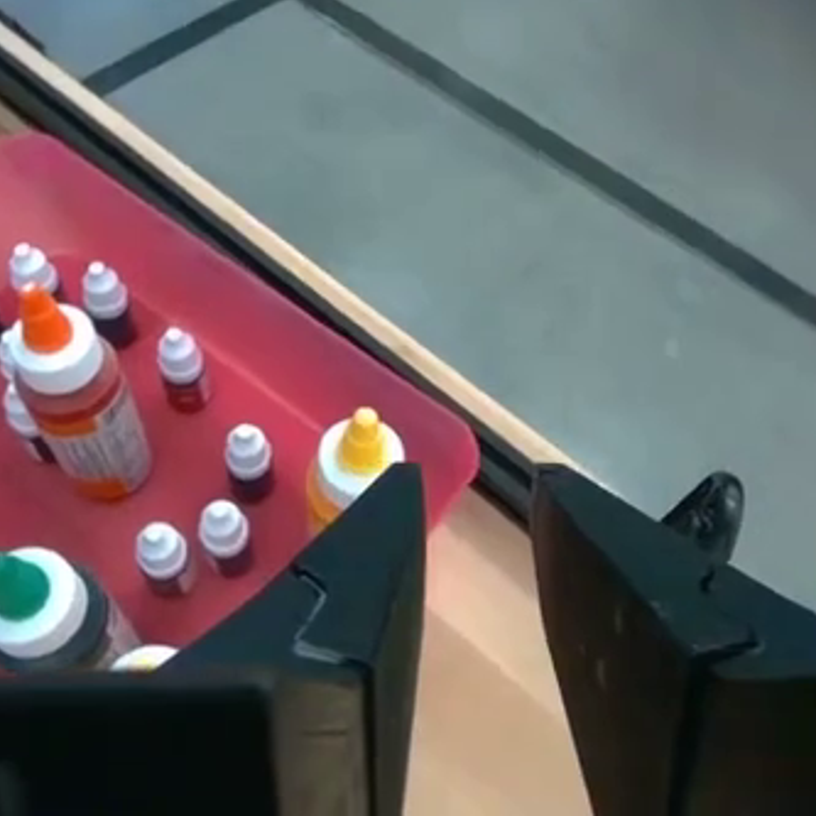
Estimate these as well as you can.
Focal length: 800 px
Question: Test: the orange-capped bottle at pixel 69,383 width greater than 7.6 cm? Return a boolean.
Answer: false

